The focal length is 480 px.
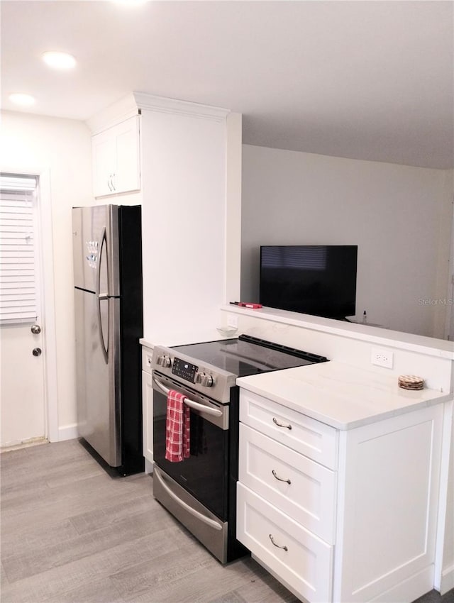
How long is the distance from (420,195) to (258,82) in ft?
12.1

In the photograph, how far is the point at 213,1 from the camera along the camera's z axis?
1752 millimetres

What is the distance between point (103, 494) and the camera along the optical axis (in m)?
2.93

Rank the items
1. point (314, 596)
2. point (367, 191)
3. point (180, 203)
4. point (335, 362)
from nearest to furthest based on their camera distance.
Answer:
point (314, 596), point (335, 362), point (180, 203), point (367, 191)

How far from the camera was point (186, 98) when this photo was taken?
2.98m

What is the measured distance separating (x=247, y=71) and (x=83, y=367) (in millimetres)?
2245

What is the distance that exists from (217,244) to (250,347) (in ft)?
2.74

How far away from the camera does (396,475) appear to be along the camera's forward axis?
195 cm

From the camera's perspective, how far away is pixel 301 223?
476cm

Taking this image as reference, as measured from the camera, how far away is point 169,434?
2.49m

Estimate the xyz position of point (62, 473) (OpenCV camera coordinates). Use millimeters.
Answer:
(-1090, 1137, 3195)

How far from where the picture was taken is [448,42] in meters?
2.12

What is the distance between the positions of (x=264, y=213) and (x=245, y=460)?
2.78 m

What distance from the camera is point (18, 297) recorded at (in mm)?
3529

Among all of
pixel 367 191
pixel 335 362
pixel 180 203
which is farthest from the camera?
pixel 367 191

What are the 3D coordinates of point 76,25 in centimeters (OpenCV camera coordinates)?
(-61, -112, 196)

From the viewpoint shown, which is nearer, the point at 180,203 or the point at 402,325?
the point at 180,203

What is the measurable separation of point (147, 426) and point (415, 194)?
13.9 ft

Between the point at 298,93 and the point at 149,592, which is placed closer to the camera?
the point at 149,592

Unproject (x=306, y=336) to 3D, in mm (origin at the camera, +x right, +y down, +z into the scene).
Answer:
(456, 202, 2785)

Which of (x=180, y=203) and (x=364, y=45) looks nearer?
(x=364, y=45)

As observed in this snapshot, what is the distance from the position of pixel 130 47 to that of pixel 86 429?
99.1 inches

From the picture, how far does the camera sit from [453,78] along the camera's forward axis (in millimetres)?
2572
